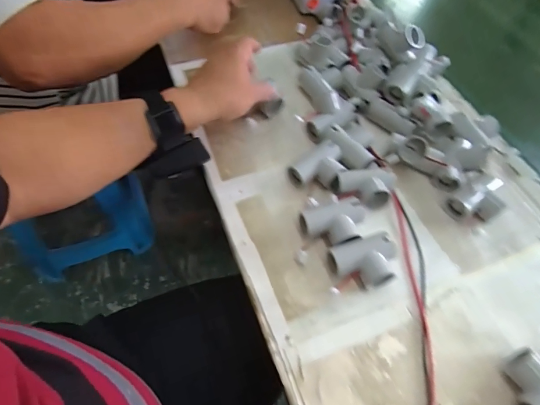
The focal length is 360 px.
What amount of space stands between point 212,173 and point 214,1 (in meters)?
0.297

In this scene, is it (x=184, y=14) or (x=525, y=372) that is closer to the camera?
(x=525, y=372)

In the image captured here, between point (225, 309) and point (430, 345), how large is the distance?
26.9cm

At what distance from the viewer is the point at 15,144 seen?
33.6cm

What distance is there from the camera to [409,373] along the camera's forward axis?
0.360m

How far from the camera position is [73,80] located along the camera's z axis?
465 millimetres

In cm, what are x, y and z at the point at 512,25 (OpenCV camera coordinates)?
(82.9, -60.6, 122.2)

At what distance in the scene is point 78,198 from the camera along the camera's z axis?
38.9cm

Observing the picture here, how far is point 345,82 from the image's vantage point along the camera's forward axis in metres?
0.583

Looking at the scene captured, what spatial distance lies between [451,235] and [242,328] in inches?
11.92

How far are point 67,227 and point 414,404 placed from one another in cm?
125.2

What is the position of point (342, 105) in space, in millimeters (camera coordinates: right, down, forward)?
(107, -143, 526)

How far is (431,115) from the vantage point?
19.54 inches

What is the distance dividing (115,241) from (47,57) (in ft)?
2.672

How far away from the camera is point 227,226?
1.436 ft

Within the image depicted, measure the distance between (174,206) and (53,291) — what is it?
469 mm

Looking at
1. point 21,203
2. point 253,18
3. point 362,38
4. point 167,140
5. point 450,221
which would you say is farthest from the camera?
point 253,18

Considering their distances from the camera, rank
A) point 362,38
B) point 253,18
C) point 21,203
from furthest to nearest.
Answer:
point 253,18 → point 362,38 → point 21,203

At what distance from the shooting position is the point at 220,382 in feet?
1.556

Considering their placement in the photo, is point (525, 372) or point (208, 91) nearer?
point (525, 372)

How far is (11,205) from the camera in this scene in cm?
33.6

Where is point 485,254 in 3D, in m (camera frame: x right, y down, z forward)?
(0.265, 0.064, 0.441)
